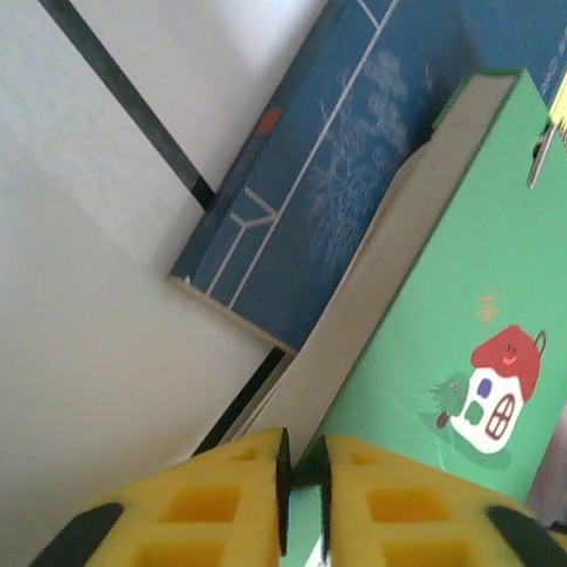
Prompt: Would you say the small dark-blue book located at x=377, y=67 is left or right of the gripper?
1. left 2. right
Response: 2

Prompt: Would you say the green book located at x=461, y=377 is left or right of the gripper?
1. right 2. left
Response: 1

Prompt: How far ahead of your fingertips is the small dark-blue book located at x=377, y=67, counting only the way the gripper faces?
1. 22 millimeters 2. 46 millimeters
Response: 2

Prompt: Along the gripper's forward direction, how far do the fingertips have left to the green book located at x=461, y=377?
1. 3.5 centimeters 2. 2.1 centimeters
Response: 2

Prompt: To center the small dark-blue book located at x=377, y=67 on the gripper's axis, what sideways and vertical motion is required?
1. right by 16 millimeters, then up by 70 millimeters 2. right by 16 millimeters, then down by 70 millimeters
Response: 1

